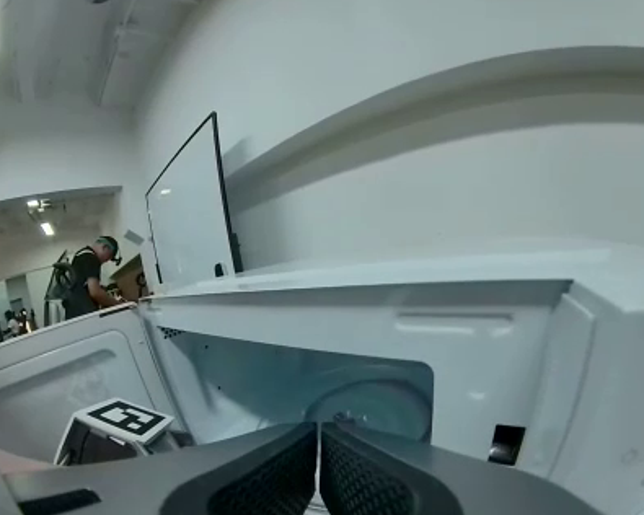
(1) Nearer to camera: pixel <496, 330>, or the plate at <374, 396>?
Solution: Pixel <496, 330>
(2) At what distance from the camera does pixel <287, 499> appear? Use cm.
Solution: 6.5 centimetres
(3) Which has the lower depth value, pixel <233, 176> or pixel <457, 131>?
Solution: Pixel <457, 131>
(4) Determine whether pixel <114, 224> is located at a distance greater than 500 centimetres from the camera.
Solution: No
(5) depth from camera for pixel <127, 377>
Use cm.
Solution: 20.8 centimetres
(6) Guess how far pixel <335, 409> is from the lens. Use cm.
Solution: 31.1 centimetres
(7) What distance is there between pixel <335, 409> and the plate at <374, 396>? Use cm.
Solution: 6.3 centimetres
